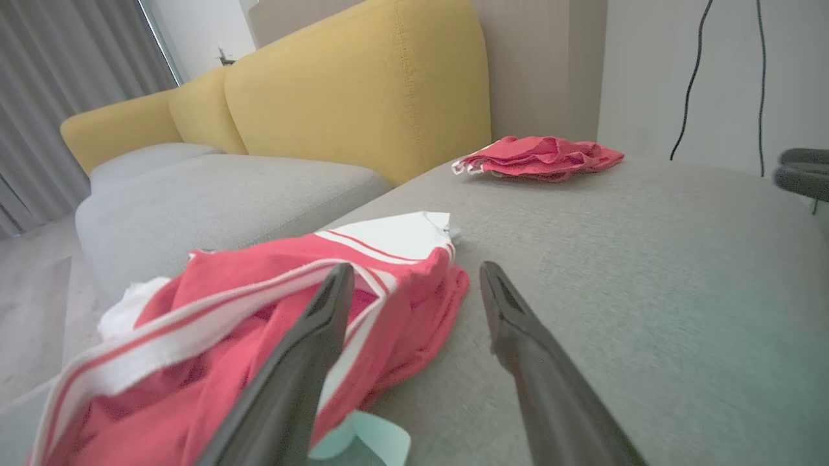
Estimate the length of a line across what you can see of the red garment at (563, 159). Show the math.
True size ≈ 18.5 cm
Edge pixels: (473, 152), (614, 164)
Size in pixels = √((614 − 473)² + (164 − 152)²) = 142 px
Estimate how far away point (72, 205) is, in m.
2.492
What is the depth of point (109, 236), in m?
0.656
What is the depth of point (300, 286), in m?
0.160
